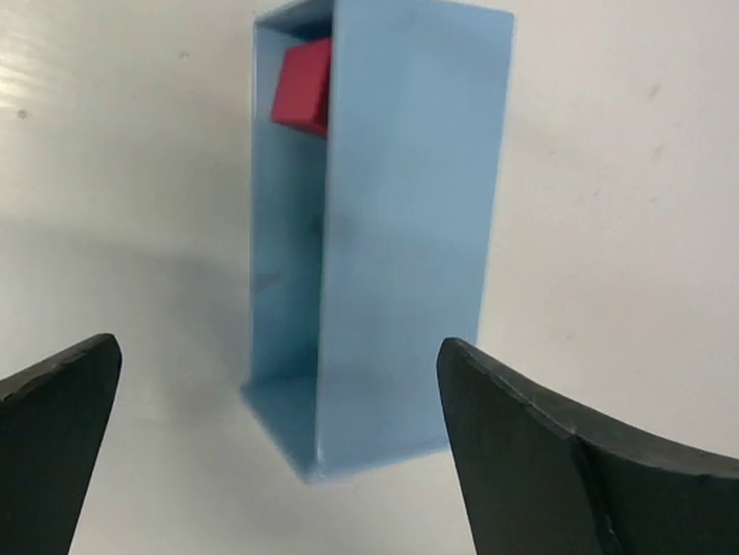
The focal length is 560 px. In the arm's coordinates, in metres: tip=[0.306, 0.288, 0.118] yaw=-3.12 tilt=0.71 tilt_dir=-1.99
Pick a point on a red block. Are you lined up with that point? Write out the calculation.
Red block: pixel (302, 94)
Spot straight below the gripper: (206, 269)
Offset right in the picture ≈ 0.032 m
Offset up in the picture ≈ 0.070 m
Picture right, in the arm's axes = (cos(yaw), sin(yaw)) = (cos(-3.12), sin(-3.12)) = (-1.000, -0.022)
Picture up, in the arm's axes = (-sin(yaw), cos(yaw)) = (0.022, -1.000)
Move = offset right · picture right + offset up · picture up = 0.032 · (-1.000, -0.022) + 0.070 · (0.022, -1.000) = (-0.030, -0.071) m
New position = tip + move = (0.306, 0.288) + (-0.030, -0.071) = (0.276, 0.217) m
Length of the move = √((-0.030)² + (-0.071)²) = 0.077 m
Lined up (within 0.02 m)? 0.077 ≥ 0.02, so no
